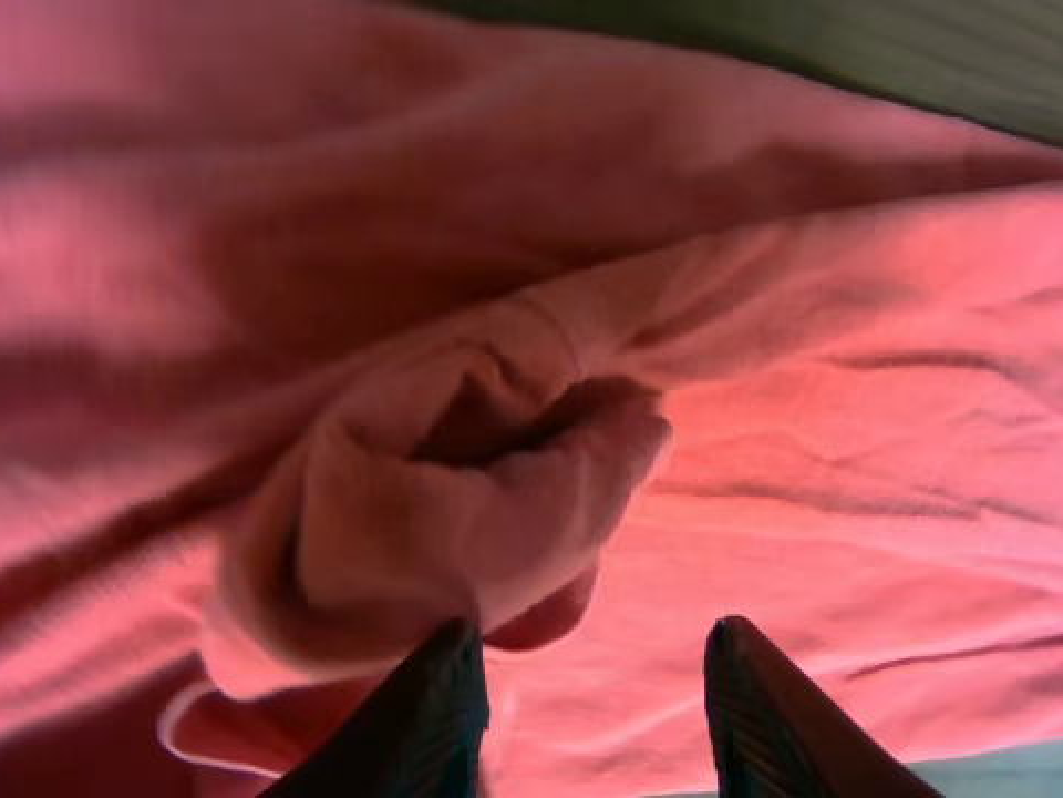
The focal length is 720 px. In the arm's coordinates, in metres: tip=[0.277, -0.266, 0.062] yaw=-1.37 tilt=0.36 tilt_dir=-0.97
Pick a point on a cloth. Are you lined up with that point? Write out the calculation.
Cloth: at (342, 262)
Spot straight below the gripper: (532, 546)
Offset right in the picture ≈ -0.027 m
Offset up in the picture ≈ 0.043 m
Picture right, in the arm's axes = (cos(yaw), sin(yaw)) = (cos(-1.37), sin(-1.37)) = (0.199, -0.980)
Picture up, in the arm's axes = (-sin(yaw), cos(yaw)) = (0.980, 0.199)
Move = offset right * picture right + offset up * picture up = -0.027 * (0.199, -0.980) + 0.043 * (0.980, 0.199) = (0.037, 0.035) m
New position = tip + move = (0.277, -0.266) + (0.037, 0.035) = (0.314, -0.231) m
Length of the move = sqrt(0.037^2 + 0.035^2) = 0.051 m
Lined up (within 0.02 m)? 0.051 >= 0.02, so no
